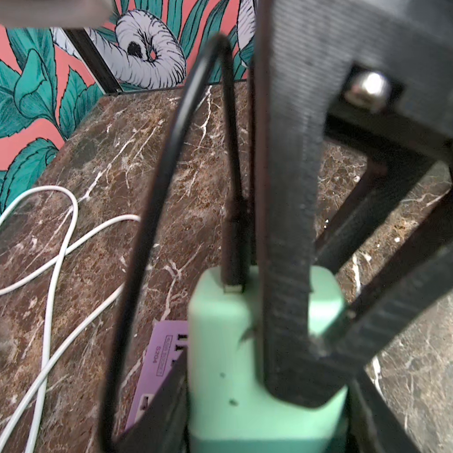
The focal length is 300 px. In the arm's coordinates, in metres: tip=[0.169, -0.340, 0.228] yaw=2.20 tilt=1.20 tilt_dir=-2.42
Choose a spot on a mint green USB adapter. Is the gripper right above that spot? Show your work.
Mint green USB adapter: pixel (244, 426)
Spot straight below the gripper: (267, 359)
Offset right in the image ~ -0.002 m
Offset up in the image ~ -0.017 m
Image right, in the arm's axes = (cos(yaw), sin(yaw)) = (cos(2.20), sin(2.20)) = (-0.589, 0.808)
Image up, in the arm's axes = (-sin(yaw), cos(yaw)) = (-0.808, -0.589)
Move = offset right * image right + offset up * image up = -0.002 * (-0.589, 0.808) + (-0.017) * (-0.808, -0.589) = (0.015, 0.008) m
Goal = tip + move = (0.169, -0.340) + (0.015, 0.008) = (0.184, -0.332) m
Length of the move = sqrt(0.015**2 + 0.008**2) = 0.017 m
Lined up (within 0.02 m)? 0.017 < 0.02, so yes
